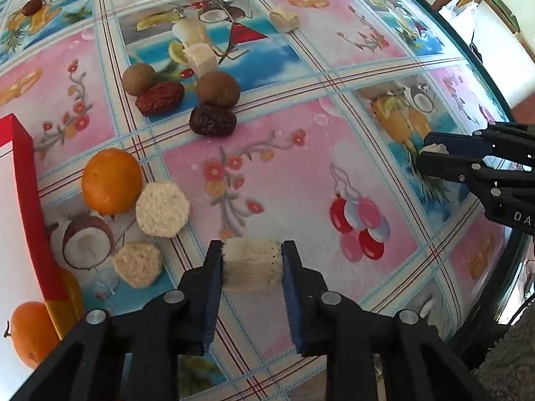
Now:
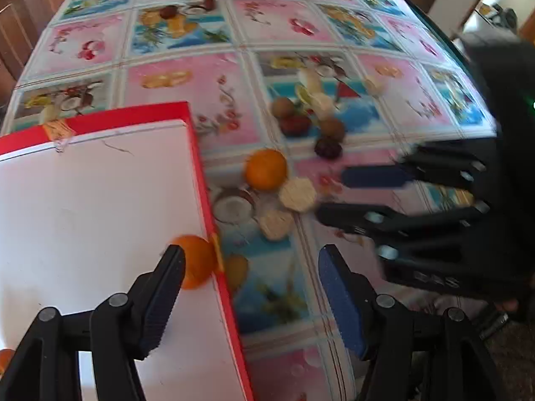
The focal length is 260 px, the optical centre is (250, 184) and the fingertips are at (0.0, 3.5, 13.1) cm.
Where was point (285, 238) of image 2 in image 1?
[160, 277]
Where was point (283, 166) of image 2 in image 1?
[131, 170]
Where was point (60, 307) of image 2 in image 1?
out of view
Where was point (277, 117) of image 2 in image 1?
[133, 95]
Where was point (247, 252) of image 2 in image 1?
[113, 306]
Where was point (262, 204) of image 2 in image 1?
[122, 233]
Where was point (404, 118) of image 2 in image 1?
[337, 54]
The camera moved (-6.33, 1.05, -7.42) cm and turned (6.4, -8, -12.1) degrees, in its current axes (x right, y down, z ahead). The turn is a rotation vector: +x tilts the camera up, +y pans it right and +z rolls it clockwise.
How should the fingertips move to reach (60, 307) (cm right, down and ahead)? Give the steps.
Match in image 1: out of view, so can't triangulate
Depth by eye: about 13.6 cm
Right of the camera: about -14.0 cm
Down from the camera: about 9.0 cm
Offset = (right, down, depth) - fingertips = (-14.0, 9.0, 13.6) - (0.0, 3.5, 13.1) = (-14.0, 5.5, 0.5) cm
Between the fingers? no
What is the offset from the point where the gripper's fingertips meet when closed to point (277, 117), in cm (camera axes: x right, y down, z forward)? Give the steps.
Match in image 1: (133, 95)
Lens distortion: too large to triangulate
Depth by eye: about 22.6 cm
Right of the camera: about 2.4 cm
Down from the camera: about -6.0 cm
Offset = (right, down, depth) - fingertips = (2.4, -6.0, 22.6) - (0.0, 3.5, 13.1) = (2.4, -9.5, 9.5) cm
Between the fingers? no
